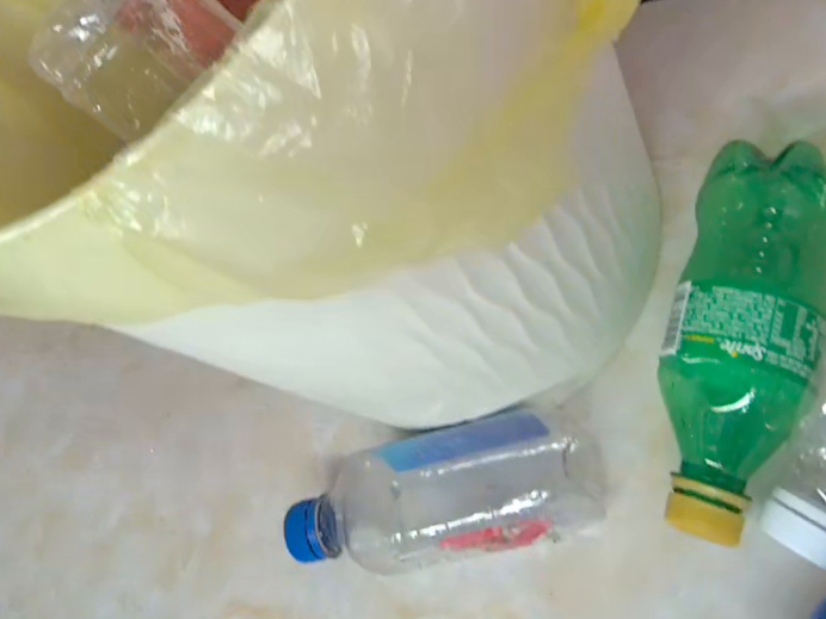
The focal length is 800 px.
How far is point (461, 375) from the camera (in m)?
0.34
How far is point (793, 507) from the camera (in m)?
0.32
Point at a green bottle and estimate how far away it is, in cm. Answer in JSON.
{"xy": [775, 206], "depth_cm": 34.2}
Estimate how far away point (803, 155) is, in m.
0.34
